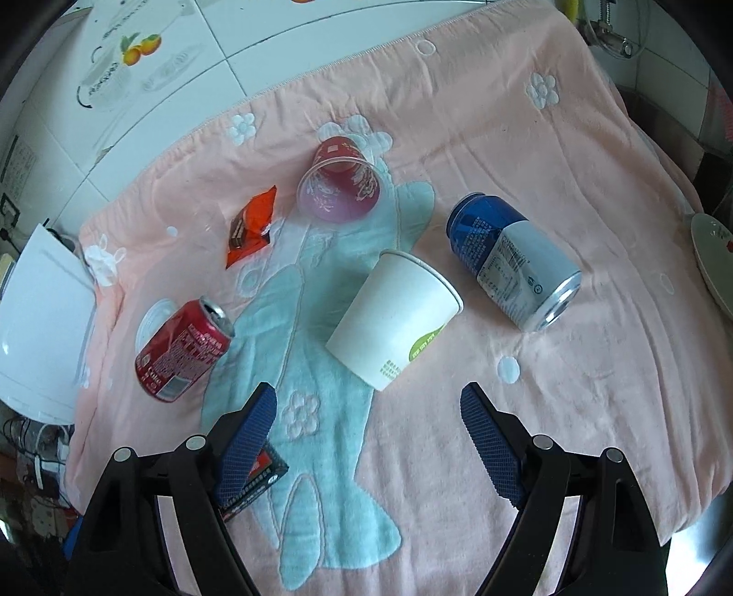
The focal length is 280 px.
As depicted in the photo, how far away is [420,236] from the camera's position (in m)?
0.273

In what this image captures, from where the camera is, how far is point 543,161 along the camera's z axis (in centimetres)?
24.9

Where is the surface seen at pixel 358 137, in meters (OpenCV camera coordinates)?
(-0.010, -0.216, 0.302)

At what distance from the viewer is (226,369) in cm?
25.7

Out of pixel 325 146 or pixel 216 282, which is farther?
pixel 216 282

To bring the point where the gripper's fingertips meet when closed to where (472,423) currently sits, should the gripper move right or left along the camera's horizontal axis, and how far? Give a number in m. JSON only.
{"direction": "right", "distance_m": 0.041}

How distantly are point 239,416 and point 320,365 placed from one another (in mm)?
149

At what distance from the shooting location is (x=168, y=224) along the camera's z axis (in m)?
0.360

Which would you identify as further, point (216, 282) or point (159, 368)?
point (216, 282)

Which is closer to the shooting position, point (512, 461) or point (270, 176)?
point (512, 461)

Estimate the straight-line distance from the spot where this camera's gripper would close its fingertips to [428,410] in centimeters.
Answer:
8.8

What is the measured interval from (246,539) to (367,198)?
368mm

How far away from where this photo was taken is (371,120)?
279 mm

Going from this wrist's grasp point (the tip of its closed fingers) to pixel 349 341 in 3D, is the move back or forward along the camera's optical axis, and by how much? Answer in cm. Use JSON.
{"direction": "forward", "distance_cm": 5.1}

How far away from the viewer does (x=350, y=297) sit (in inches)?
10.16

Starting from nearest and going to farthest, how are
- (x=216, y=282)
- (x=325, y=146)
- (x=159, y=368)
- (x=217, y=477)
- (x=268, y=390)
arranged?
(x=217, y=477), (x=268, y=390), (x=159, y=368), (x=325, y=146), (x=216, y=282)

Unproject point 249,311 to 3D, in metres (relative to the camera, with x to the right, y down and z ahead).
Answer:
(-0.124, -0.001, 0.283)

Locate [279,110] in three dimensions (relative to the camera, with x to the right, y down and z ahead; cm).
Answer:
(-10.4, -24.2, 26.5)

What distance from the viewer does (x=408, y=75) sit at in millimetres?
234

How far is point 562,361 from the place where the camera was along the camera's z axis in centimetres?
18.1

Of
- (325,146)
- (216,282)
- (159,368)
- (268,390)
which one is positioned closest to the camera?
(268,390)

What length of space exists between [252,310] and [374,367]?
0.555 feet

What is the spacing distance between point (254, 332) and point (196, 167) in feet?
0.811

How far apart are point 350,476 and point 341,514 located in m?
0.033

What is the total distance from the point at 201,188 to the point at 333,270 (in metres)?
0.242

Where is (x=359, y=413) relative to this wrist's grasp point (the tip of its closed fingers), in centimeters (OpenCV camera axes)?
(-0.6, 4.1, 7.9)

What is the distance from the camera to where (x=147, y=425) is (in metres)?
0.248
